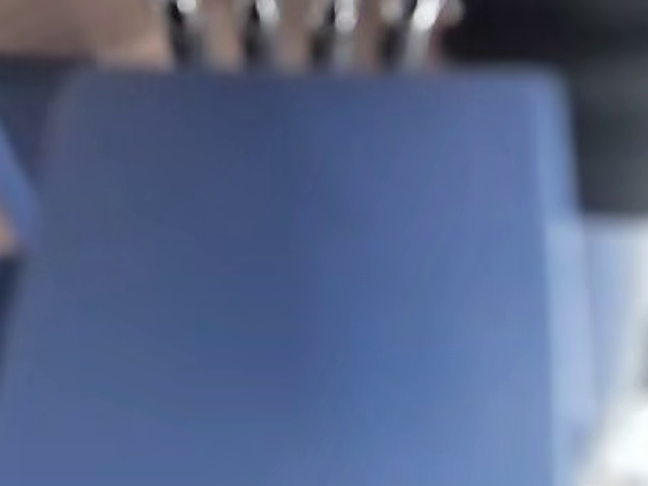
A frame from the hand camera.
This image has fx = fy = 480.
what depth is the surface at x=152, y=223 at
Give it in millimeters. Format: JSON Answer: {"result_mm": 66}
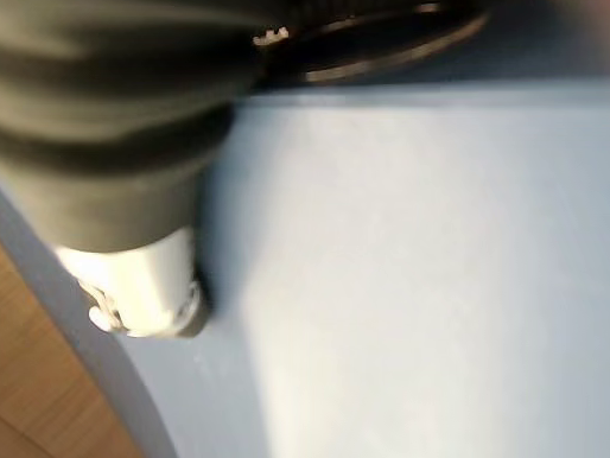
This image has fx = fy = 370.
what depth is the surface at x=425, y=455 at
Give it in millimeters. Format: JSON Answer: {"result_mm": 94}
